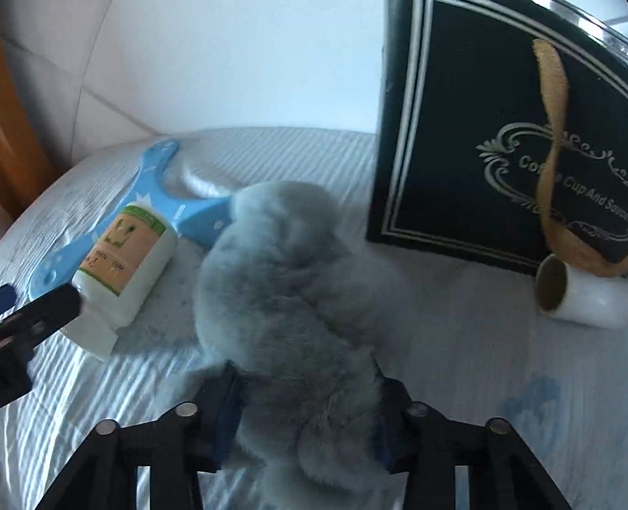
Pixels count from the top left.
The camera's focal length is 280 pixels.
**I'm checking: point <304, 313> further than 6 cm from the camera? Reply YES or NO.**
YES.

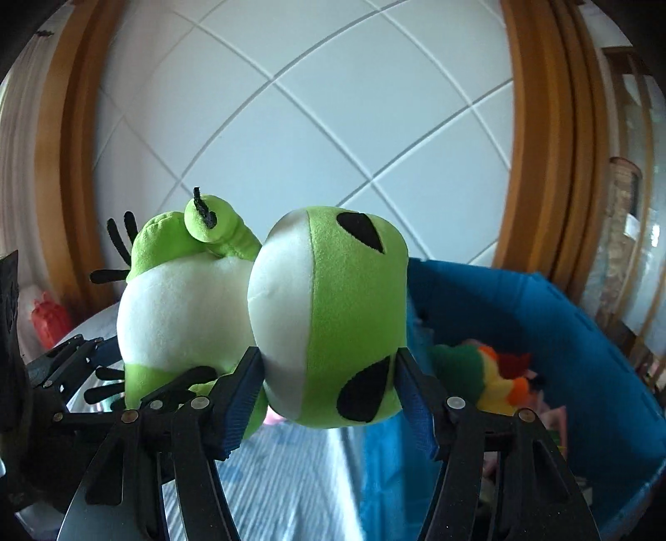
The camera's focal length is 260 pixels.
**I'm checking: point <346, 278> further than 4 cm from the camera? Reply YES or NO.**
YES.

